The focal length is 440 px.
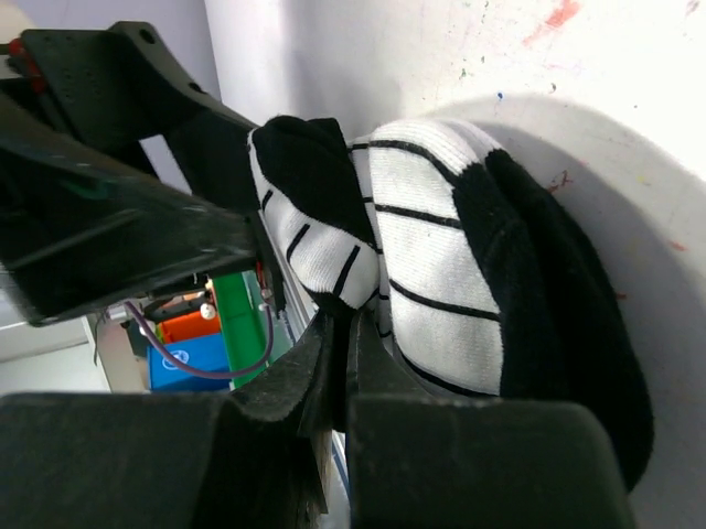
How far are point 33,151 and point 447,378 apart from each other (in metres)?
0.14

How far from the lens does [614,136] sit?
63 millimetres

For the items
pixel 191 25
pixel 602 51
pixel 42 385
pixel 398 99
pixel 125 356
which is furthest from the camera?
pixel 42 385

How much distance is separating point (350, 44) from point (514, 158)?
89 millimetres

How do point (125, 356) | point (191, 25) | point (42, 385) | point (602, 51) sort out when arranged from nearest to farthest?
point (602, 51), point (191, 25), point (125, 356), point (42, 385)

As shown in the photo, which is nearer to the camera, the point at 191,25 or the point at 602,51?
the point at 602,51

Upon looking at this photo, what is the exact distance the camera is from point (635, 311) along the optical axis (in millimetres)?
66

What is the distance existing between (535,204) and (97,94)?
0.655 ft

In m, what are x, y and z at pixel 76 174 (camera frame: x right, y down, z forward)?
(-0.091, -0.028, 0.137)

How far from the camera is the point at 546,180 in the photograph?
7.7 cm

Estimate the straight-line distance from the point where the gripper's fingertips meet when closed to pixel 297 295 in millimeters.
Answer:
226

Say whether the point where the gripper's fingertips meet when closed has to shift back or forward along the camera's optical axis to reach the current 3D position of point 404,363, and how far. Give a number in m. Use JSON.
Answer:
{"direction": "back", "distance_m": 0.037}

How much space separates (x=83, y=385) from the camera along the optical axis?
3.30 metres

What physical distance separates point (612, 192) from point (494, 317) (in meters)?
0.03

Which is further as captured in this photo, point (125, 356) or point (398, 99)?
point (125, 356)

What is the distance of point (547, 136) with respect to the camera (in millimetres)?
74

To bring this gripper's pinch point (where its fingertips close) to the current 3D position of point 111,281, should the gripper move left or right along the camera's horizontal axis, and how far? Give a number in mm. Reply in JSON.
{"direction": "left", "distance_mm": 83}

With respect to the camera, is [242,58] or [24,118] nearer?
[24,118]

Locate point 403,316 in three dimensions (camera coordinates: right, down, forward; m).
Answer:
(0.010, 0.014, 0.108)

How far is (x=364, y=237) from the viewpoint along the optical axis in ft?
0.42

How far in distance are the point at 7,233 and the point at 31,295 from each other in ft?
0.07

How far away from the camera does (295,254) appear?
13.3 centimetres

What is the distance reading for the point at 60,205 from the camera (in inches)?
5.65

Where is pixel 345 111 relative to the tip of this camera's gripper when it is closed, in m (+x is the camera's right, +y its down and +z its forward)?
(-0.001, -0.075, 0.015)

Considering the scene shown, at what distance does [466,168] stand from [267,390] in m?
0.05

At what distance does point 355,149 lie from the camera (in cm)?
13.4

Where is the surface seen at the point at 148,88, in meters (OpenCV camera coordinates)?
(-0.100, -0.082, 0.201)
